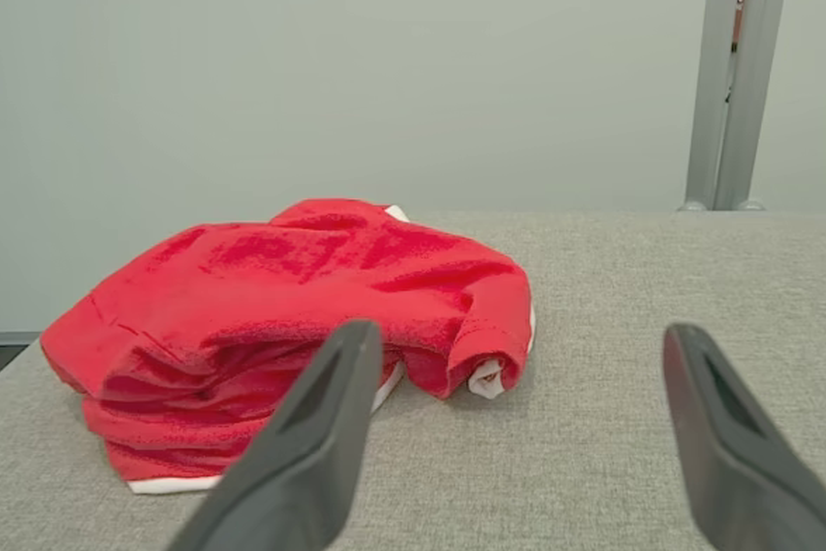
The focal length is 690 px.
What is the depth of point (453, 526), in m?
0.24
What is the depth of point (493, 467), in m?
0.26
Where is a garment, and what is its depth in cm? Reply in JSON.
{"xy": [184, 346], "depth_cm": 24.5}
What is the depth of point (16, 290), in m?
0.88
